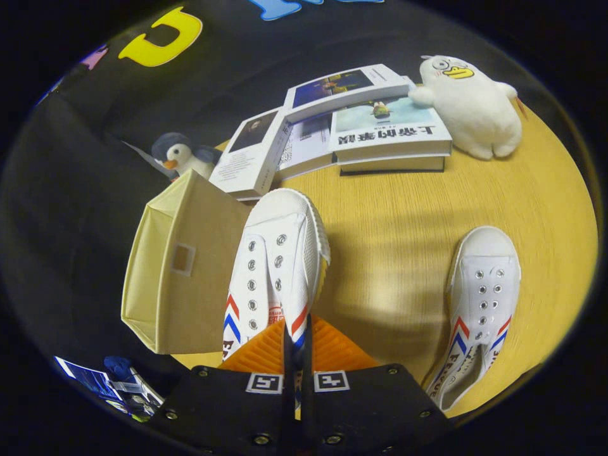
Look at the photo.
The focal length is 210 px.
Query: distance from the spot at (312, 342) to the beige fabric storage box near (184, 272) (metres)?
Result: roughly 0.187 m
Query: What is the depth value of the small penguin toy near (180, 156) (metres)?
Result: roughly 0.395 m
Query: Need the closer of the spot at (139, 202) and the beige fabric storage box near (184, 272) to the camera.
Result: the beige fabric storage box near (184, 272)
Query: How far away does the white canvas shoe near (276, 266) sit from the point where this was shot (metres)?
Result: roughly 0.141 m
Query: What is the depth value of the spot at (464, 258) (metres)?
Result: roughly 0.167 m
Query: Which is nearest the camera out of the spot at (312, 342) and the spot at (444, 131)?
Result: the spot at (312, 342)
Query: What distance separates the small penguin toy near (180, 156) from the white canvas shoe near (276, 266) (metres)?
Result: roughly 0.430 m
